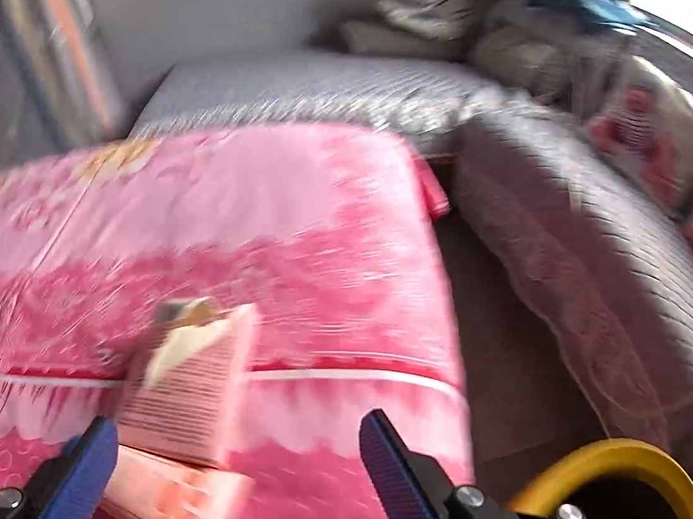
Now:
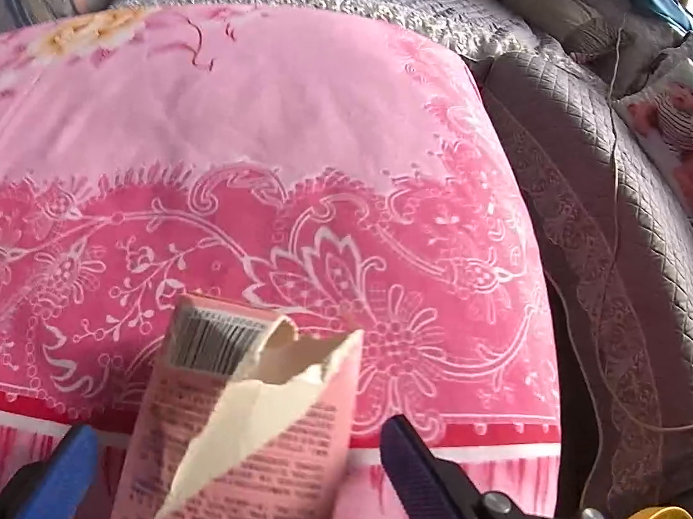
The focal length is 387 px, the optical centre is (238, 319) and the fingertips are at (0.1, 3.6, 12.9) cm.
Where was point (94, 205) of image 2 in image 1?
[123, 271]
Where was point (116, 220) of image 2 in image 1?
[136, 278]
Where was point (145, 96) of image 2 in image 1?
[154, 207]
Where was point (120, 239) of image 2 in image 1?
[138, 288]
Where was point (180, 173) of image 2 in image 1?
[172, 250]
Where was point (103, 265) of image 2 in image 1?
[128, 301]
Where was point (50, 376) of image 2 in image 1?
[95, 358]
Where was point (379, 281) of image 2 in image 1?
[280, 288]
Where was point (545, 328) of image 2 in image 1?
[417, 306]
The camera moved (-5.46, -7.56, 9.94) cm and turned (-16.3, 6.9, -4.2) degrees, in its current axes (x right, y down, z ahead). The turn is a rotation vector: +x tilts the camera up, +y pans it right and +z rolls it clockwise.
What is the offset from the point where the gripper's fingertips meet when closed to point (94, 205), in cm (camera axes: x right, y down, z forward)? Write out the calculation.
Same point in image 1: (123, 271)
Lens distortion: too large to triangulate
Depth by eye ≈ 17.4 cm
Right of the camera ≈ -7.0 cm
Down from the camera ≈ -5.6 cm
From the fingertips = (right, down, depth) - fingertips = (-7.0, -5.6, 17.4) - (0.1, 3.6, 12.9) = (-7.1, -9.2, 4.5) cm
Between the fingers? no
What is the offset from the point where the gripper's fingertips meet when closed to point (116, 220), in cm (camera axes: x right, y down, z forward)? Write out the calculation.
Same point in image 1: (136, 278)
Lens distortion: small
Without the rotation = (136, 278) rotated by (16.3, -6.9, 4.2) degrees = (82, 145)
Disparity in y = 145 - 220 = -75 px
Pixels from centre = 145 - 319 = -174 px
Depth = (focal length · move down - pixels from centre · move ahead) / disparity = (387 · (-7.56) - (-174) · 9.94) / (-75) = (-2925.72 - (-1729.56)) / (-75) = -1196.16 / (-75) = 15.9 cm
Right of the camera ≈ -5.4 cm
Down from the camera ≈ -4.4 cm
From the fingertips = (right, down, depth) - fingertips = (-5.4, -4.4, 15.9) - (0.1, 3.6, 12.9) = (-5.5, -8.0, 3.0) cm
Between the fingers? no
